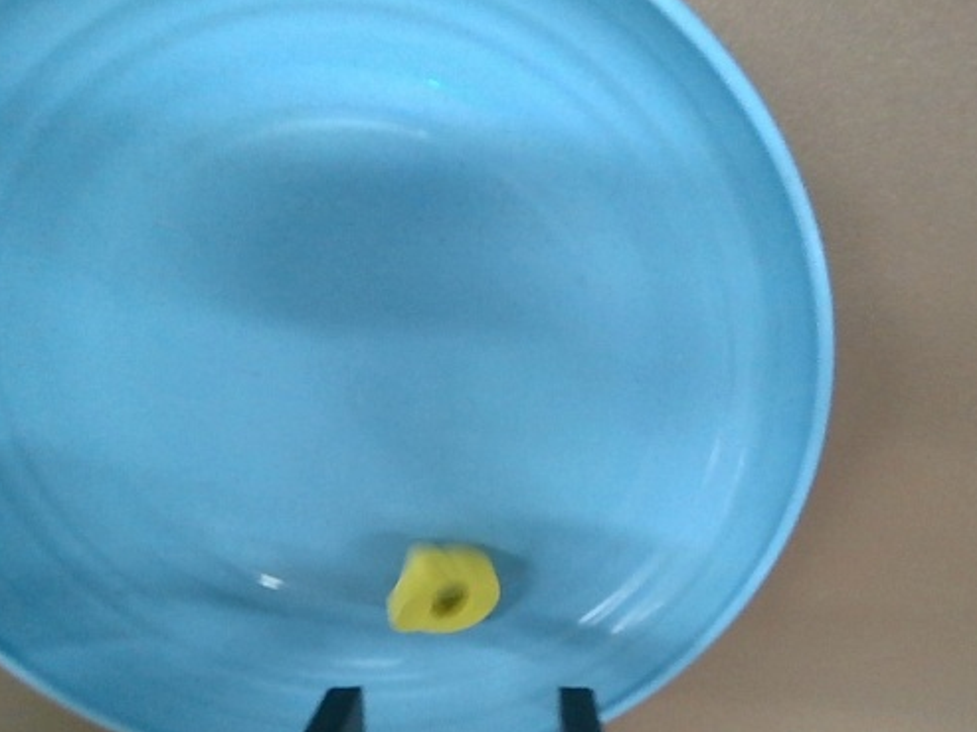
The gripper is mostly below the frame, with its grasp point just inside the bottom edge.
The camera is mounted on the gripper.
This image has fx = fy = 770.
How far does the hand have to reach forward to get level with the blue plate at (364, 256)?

~0.6 centimeters

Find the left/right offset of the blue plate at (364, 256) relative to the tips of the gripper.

left by 2.0 centimeters

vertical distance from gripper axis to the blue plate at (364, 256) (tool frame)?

up by 10.1 centimeters

